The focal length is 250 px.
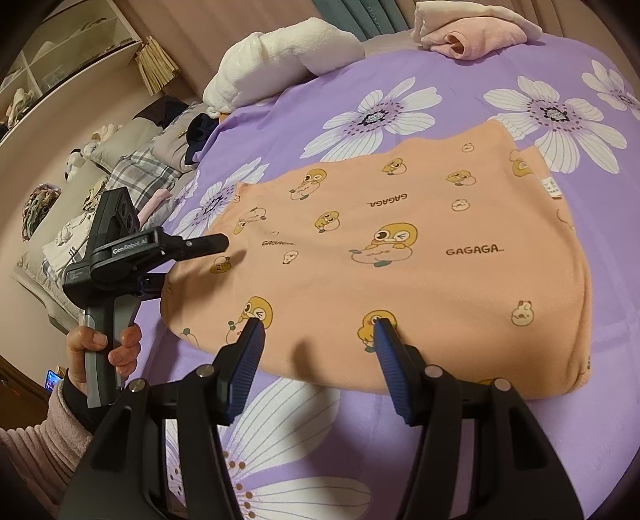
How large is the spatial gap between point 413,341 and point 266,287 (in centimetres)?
11.4

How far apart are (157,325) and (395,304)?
12.14 inches

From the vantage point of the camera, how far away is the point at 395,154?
0.755 ft

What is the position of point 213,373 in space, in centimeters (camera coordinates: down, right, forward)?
(4.0, -3.8, 7.5)

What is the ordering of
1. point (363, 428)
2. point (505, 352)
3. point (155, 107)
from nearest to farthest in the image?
point (505, 352)
point (363, 428)
point (155, 107)

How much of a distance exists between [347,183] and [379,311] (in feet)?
0.487

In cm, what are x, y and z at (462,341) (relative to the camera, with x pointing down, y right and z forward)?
(3.9, 6.9, 10.1)

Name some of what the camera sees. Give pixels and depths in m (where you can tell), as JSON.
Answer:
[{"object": "white plush roll", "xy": [280, 51]}, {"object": "garment", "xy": [400, 248], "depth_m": 0.153}]

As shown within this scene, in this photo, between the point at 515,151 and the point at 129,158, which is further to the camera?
the point at 129,158

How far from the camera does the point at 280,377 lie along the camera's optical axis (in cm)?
15.1

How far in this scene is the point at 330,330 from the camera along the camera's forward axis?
5.66 inches

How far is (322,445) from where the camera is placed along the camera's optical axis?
0.360 feet

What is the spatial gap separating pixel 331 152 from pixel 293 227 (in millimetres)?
166

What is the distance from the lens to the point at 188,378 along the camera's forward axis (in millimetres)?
71

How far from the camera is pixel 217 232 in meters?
0.310

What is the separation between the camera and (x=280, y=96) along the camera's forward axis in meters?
0.527

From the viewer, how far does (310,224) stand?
0.727 ft

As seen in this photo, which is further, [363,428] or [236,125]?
[236,125]
